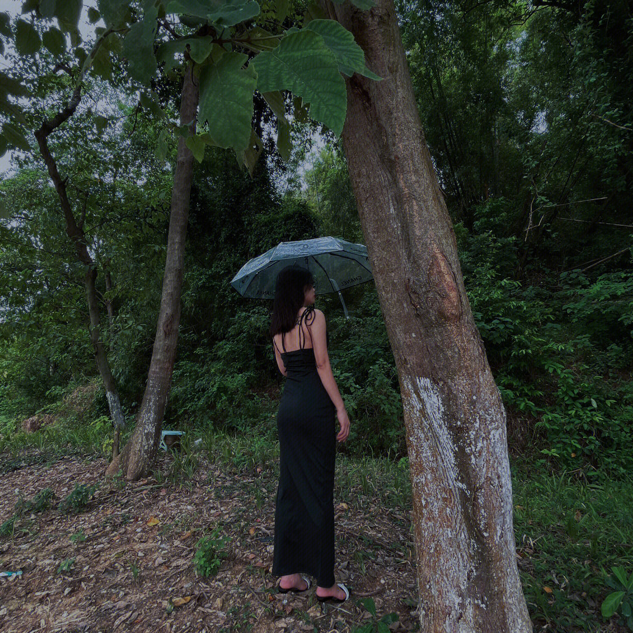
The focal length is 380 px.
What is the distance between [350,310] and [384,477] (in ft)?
17.4

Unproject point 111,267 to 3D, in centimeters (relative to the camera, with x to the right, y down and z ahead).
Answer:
(-289, -69, 540)

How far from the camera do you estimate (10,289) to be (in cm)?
437

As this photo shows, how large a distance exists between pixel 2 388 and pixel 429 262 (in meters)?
14.4

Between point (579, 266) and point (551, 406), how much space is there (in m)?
3.64

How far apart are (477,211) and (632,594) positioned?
7334 mm

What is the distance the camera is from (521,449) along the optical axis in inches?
198

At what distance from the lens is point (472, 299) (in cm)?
584

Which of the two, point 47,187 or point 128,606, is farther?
point 47,187

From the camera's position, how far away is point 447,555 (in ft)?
4.31

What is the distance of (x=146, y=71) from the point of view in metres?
0.77

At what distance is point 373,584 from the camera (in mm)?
2086

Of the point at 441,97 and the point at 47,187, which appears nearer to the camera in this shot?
the point at 47,187

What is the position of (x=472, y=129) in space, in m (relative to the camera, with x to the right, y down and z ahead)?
(3.71, -4.45, 9.11)

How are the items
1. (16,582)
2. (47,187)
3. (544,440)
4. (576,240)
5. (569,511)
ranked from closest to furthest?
(16,582) < (569,511) < (544,440) < (47,187) < (576,240)

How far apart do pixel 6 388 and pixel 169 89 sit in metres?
9.67

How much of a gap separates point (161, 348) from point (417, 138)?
125 inches

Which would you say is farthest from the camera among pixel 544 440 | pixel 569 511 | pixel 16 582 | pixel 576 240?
pixel 576 240

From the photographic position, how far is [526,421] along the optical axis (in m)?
5.26

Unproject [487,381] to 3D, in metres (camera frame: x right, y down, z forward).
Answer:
(0.59, 0.22, 1.32)

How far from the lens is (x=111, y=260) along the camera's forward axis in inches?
205

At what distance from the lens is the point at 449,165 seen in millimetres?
9312

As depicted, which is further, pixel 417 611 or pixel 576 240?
pixel 576 240
